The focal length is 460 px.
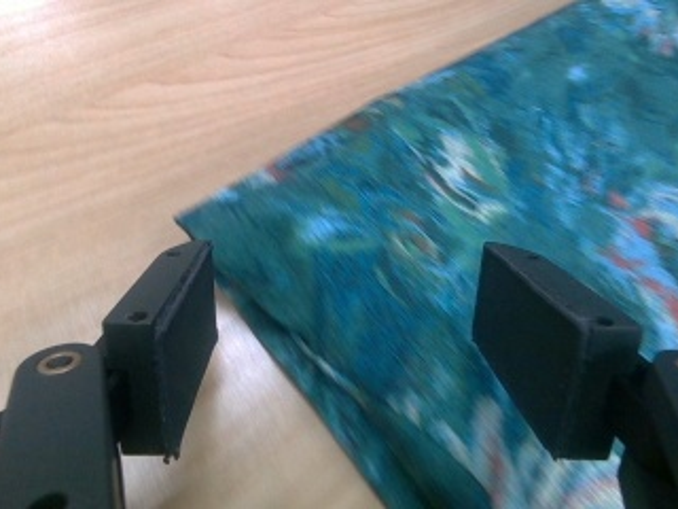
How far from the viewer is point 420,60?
0.195 meters

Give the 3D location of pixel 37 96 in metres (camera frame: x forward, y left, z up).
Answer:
(0.147, 0.103, 0.054)

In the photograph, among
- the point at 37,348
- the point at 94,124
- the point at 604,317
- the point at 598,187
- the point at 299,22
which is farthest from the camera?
the point at 299,22

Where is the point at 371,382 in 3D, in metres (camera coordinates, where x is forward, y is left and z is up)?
(0.115, -0.008, -0.032)

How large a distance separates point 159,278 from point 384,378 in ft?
0.202

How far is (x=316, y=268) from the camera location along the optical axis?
0.404 ft

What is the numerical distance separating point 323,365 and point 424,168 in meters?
0.069

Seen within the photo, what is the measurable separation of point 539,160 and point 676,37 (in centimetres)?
10.2

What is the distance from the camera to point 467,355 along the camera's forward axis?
0.110 meters

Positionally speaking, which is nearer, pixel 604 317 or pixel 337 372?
pixel 604 317

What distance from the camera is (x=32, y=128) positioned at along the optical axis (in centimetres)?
14.1

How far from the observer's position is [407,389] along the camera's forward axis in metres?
0.115

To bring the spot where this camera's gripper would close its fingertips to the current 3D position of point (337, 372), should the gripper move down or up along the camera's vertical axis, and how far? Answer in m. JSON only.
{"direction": "down", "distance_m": 0.023}

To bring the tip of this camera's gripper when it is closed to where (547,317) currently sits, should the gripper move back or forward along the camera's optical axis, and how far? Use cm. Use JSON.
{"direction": "back", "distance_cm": 3.4}

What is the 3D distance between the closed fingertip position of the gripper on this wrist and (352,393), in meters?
0.028

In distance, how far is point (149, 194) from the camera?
137mm

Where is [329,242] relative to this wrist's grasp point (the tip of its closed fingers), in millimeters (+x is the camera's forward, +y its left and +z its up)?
(13, 4, 10)

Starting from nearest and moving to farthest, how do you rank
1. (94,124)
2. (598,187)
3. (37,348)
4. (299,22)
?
(37,348)
(94,124)
(598,187)
(299,22)

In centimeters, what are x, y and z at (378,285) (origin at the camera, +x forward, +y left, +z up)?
(12.5, -1.0, -0.8)

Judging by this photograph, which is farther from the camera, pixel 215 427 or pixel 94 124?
pixel 94 124

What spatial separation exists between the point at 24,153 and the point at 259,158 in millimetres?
74

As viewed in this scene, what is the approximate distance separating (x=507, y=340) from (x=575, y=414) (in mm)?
19

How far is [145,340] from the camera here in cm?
6.6

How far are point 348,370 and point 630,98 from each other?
0.163 metres

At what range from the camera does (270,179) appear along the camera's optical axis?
0.139 metres

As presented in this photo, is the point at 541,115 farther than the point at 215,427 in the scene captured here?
Yes

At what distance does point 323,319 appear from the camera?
0.393ft
